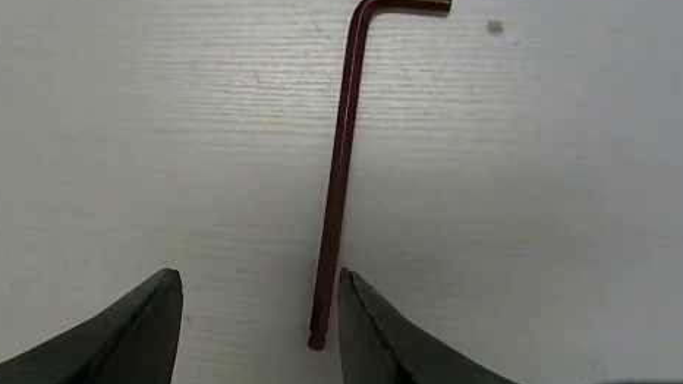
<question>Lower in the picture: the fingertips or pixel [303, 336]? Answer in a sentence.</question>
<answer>In the picture, pixel [303, 336] appears lower than the fingertips.</answer>
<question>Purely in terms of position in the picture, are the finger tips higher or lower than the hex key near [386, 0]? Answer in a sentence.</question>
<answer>The finger tips are lower in the picture.</answer>
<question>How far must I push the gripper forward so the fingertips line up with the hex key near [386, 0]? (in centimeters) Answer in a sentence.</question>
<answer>To be level with the hex key near [386, 0], the gripper must still advance 14.2 cm.</answer>
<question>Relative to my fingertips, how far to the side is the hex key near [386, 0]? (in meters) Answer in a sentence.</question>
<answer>The TCP must translate sideways to align with the hex key near [386, 0], by 0.048 m to the right.</answer>
